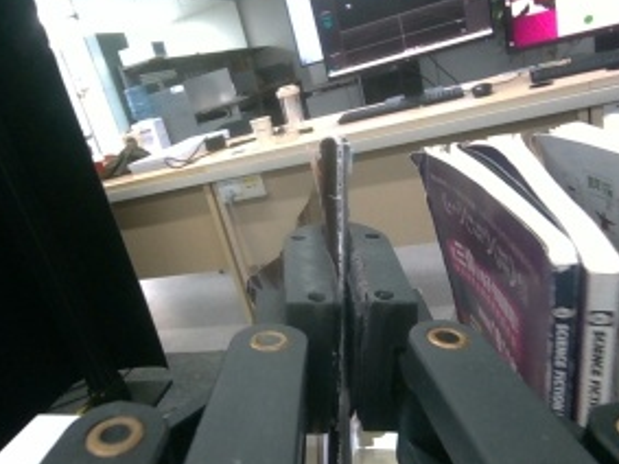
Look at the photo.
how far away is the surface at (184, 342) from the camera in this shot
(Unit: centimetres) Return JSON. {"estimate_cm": 204.9}
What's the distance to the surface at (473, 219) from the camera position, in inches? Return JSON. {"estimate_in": 9.1}
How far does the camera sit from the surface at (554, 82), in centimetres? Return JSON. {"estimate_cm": 145.4}
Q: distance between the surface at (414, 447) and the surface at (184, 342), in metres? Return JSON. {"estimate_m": 2.102}
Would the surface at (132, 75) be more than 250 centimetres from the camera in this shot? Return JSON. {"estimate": true}
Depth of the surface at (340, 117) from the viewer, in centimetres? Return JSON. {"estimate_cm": 184.4}
